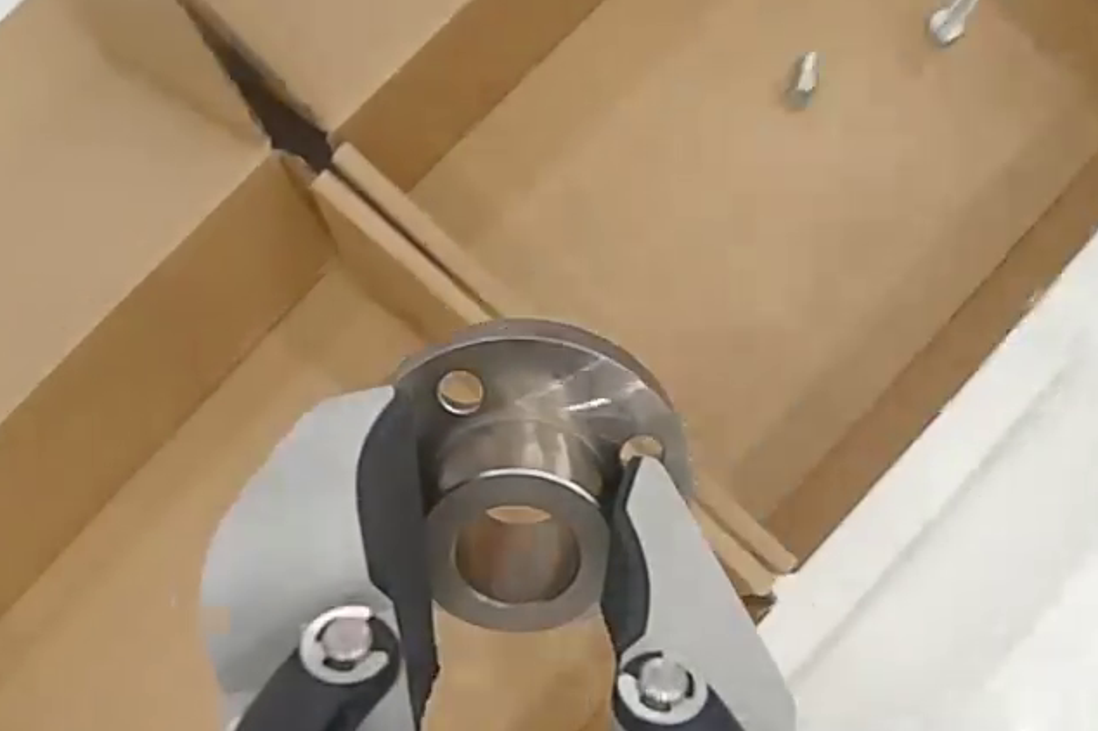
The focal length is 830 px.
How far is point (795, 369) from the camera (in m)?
0.34
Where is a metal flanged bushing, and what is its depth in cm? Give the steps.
Location: (530, 420)
Edge pixels: (526, 320), (576, 617)
Size in the image = sqrt((576 - 526)**2 + (617 - 320)**2) = 301 px
Physical size ~ 4.7 cm
Distance = focal length * physical size / size in the image = 830 * 4.7 / 301 = 13.0 cm
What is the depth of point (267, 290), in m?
0.32
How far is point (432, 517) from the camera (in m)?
0.12
